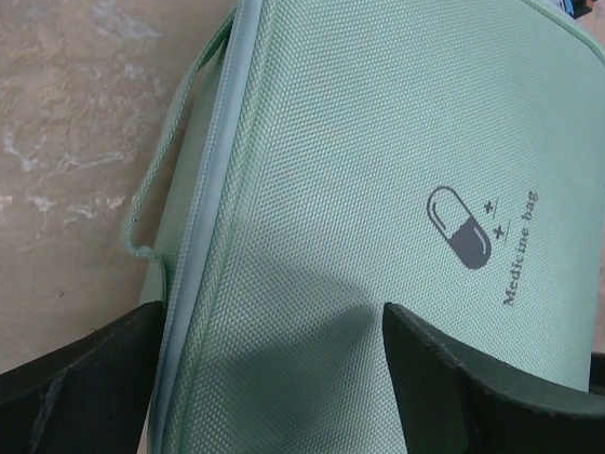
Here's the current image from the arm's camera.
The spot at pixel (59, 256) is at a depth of 19 cm.
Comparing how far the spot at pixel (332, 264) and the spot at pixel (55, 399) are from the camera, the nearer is the spot at pixel (55, 399).
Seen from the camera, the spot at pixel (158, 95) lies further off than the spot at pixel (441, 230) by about 5 cm.
